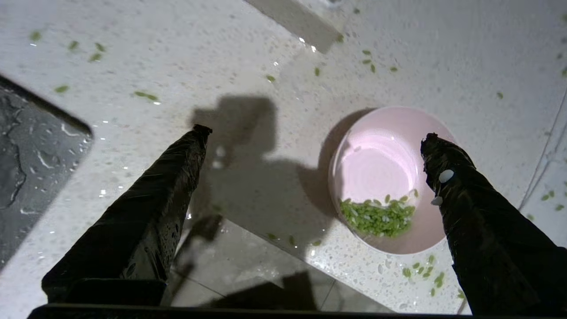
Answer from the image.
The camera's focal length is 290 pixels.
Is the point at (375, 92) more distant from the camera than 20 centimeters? Yes.
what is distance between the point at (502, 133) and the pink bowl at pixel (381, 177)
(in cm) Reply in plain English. They're about 17.9 centimeters apart.
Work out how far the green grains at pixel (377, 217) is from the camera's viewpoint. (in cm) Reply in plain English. Approximately 29.1 centimeters.
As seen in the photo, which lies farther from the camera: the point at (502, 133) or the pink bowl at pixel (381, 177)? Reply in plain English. The point at (502, 133) is further away.
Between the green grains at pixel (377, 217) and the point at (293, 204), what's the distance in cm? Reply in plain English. Roughly 8.8 centimeters in a straight line.
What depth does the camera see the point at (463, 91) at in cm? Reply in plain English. I'd estimate 34.3 centimeters.
